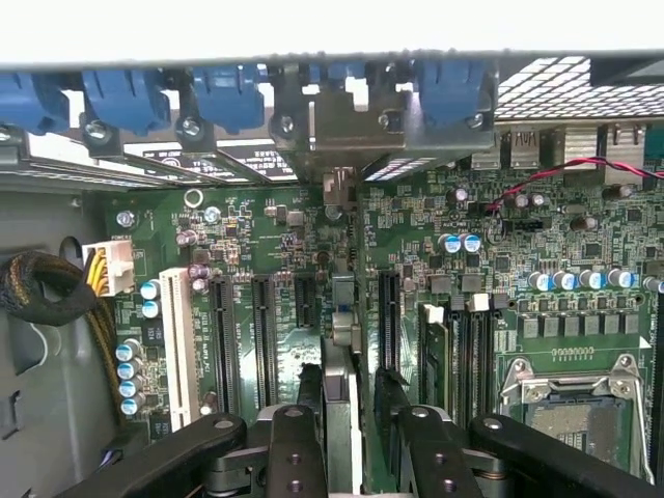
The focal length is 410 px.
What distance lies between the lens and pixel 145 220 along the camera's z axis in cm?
19.6

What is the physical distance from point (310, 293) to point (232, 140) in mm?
119

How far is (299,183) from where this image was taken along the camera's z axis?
0.197 metres

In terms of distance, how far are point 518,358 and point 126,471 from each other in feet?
0.617

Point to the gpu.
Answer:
[342,323]

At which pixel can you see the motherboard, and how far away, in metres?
(519,239), 0.202 metres

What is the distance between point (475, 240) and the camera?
194 millimetres

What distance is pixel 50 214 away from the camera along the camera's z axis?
0.167m

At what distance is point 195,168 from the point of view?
0.133m

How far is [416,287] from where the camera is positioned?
0.203 meters

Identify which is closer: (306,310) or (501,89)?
(501,89)

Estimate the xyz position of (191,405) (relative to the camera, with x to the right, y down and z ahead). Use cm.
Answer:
(-6.7, 7.3, 19.6)

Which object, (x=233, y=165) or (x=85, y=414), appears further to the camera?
(x=85, y=414)

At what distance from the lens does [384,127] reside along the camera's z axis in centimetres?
8.8

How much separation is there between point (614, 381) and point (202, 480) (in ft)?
0.687

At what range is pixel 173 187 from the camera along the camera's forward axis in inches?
7.55

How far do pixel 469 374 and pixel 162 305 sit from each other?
0.505 feet

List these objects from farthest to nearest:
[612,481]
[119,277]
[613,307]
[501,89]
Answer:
1. [613,307]
2. [119,277]
3. [501,89]
4. [612,481]

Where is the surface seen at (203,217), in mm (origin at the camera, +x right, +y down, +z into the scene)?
(-61, -18, 197)
